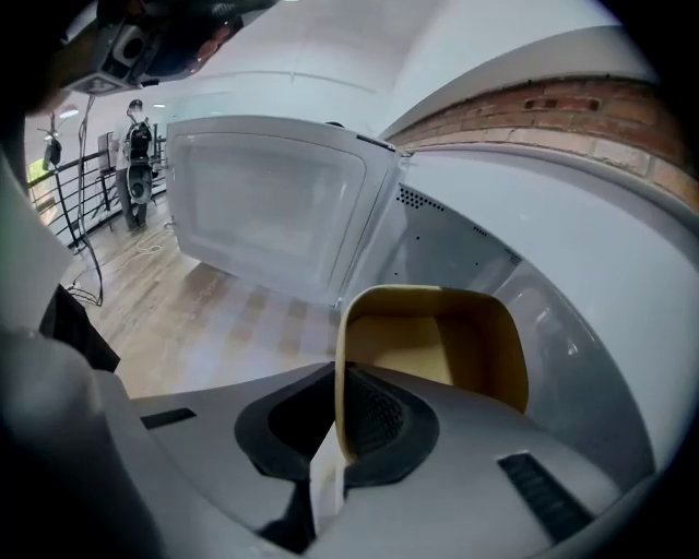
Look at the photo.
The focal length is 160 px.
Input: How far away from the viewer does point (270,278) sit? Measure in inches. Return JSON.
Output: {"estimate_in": 10.3}
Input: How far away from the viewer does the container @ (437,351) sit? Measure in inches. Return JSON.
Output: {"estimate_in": 5.4}
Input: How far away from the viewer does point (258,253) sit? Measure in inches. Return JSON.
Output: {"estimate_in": 9.2}
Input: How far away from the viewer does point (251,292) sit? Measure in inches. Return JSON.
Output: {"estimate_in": 10.2}
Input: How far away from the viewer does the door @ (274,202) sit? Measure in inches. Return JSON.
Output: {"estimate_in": 7.1}
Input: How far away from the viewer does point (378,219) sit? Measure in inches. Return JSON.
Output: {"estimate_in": 7.0}
